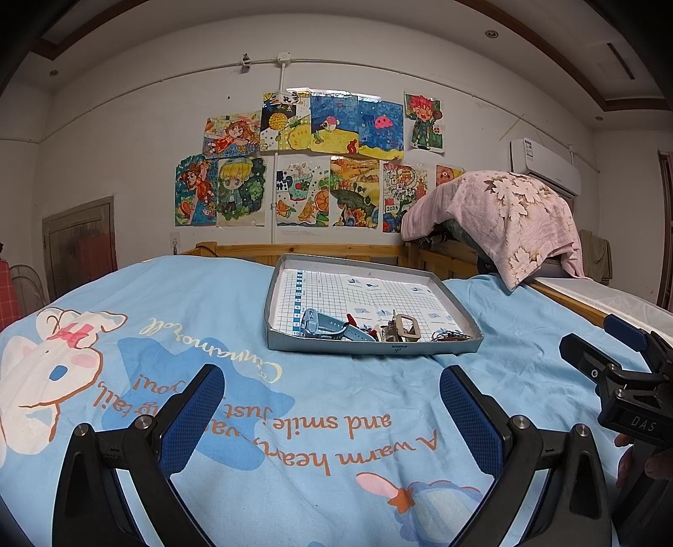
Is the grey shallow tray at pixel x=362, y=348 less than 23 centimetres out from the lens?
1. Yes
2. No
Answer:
2
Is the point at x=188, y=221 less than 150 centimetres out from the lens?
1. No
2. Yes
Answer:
2
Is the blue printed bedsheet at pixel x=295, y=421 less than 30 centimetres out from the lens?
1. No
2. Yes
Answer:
2
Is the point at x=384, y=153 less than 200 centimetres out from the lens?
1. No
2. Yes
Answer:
2
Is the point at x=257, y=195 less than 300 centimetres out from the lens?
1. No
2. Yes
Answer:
2
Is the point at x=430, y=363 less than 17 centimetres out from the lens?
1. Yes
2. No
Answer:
2
